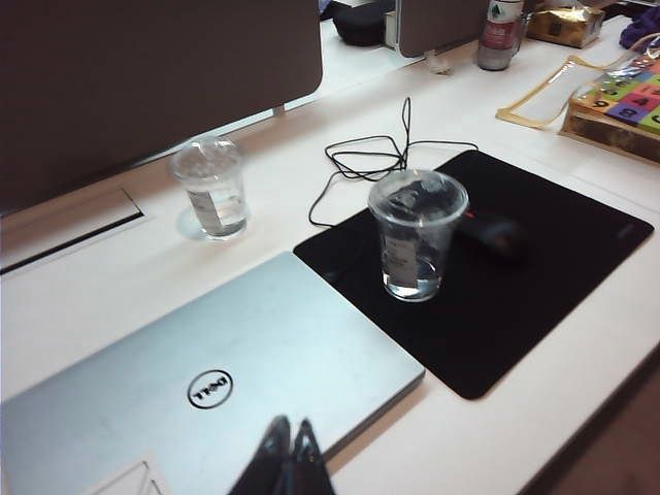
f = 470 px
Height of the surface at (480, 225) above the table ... 1.1 inches
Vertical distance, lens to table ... 15.5 inches
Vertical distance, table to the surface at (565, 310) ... 0.0 inches
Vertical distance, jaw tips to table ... 11.9 inches
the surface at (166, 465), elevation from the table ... 0.7 inches
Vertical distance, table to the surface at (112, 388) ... 0.7 inches
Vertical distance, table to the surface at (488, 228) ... 1.2 inches
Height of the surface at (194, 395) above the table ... 0.7 inches
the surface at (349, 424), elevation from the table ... 0.7 inches
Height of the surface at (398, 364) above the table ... 0.7 inches
